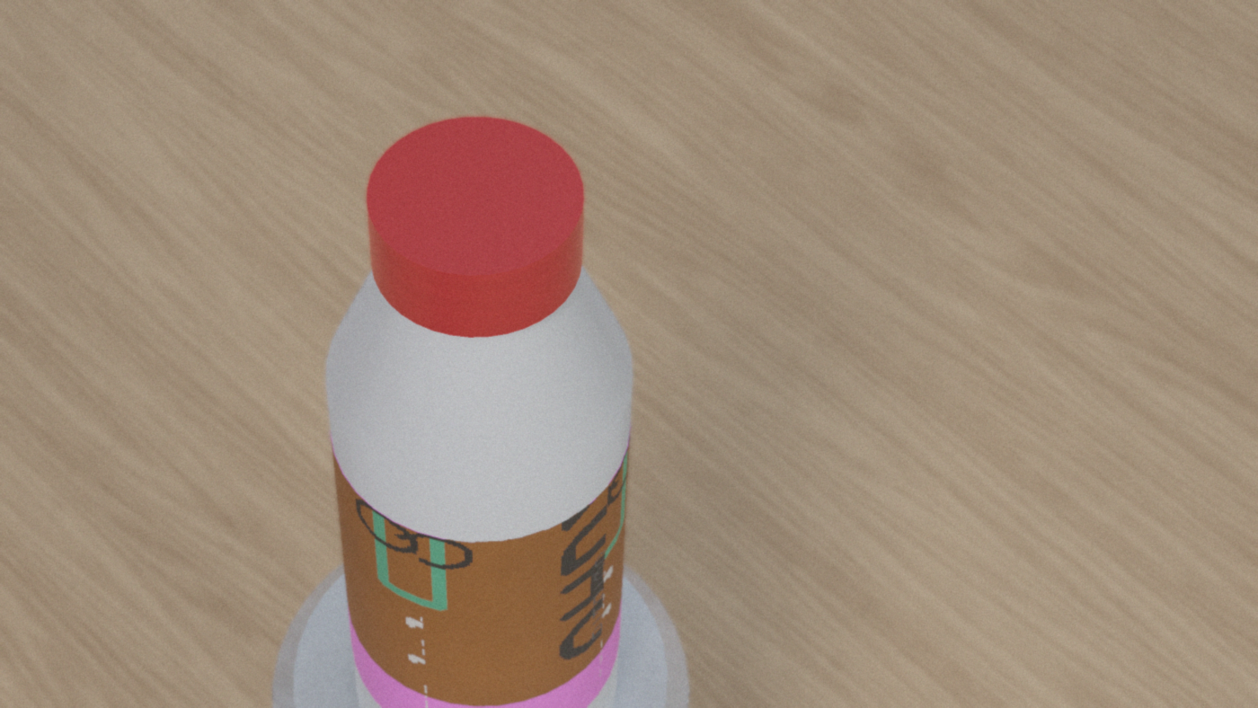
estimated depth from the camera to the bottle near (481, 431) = 350 millimetres
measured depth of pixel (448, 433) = 350 millimetres
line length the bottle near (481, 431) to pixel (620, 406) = 24 millimetres
